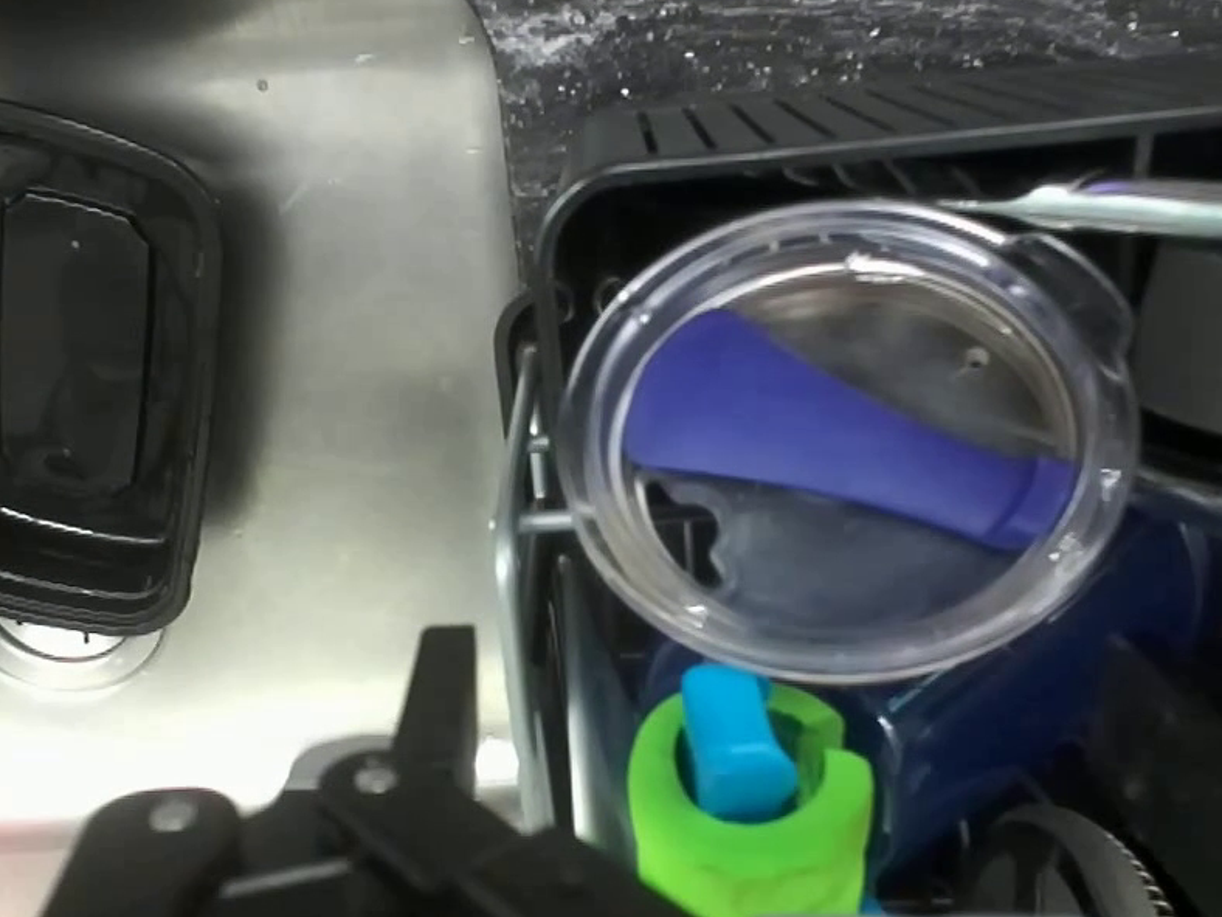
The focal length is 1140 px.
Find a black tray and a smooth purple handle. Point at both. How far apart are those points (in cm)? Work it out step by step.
Black tray: at (20, 233), depth ≈ 48.9 cm
Smooth purple handle: at (738, 415), depth ≈ 19.0 cm
Offset across the image ≈ 28.8 cm
Depth offset = 48.9 - 19.0 = 29.9 cm
Total distance = √(offset across the image² + depth offset²) = √(28.8² + 29.9²) = 41.5 cm
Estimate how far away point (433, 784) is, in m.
0.115
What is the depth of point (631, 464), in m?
0.194
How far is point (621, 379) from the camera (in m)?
0.196
